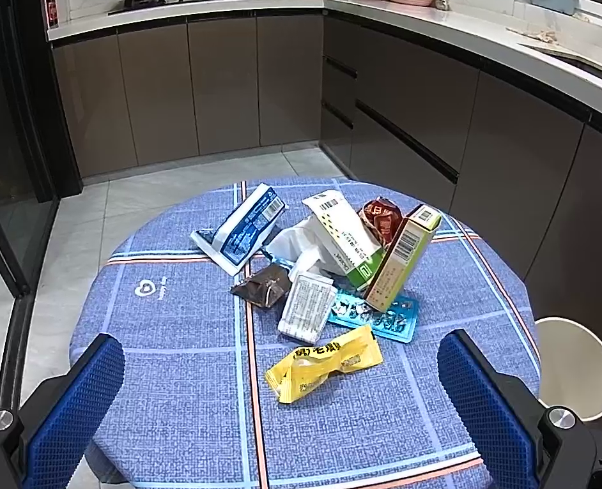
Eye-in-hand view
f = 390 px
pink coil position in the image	pink coil not found
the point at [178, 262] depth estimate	50.3 cm
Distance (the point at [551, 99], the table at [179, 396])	86.1 cm
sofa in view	nope
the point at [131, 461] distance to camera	28.8 cm
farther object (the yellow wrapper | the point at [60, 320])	the point at [60, 320]
